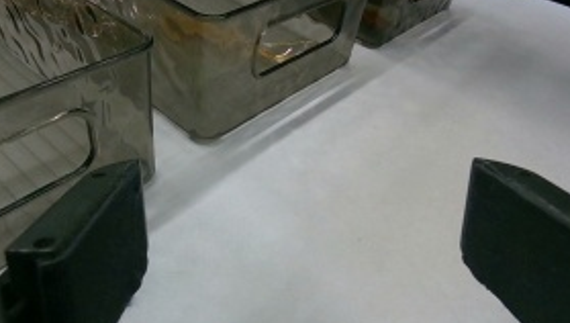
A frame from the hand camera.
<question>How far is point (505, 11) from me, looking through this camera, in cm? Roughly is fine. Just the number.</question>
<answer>46</answer>
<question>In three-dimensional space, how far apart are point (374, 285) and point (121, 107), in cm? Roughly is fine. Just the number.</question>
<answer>13</answer>
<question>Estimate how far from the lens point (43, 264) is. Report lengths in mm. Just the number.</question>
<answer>62</answer>
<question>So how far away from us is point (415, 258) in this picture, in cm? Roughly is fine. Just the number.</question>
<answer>21</answer>
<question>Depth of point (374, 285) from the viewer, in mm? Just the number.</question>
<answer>198</answer>
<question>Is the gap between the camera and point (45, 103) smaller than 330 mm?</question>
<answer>yes</answer>
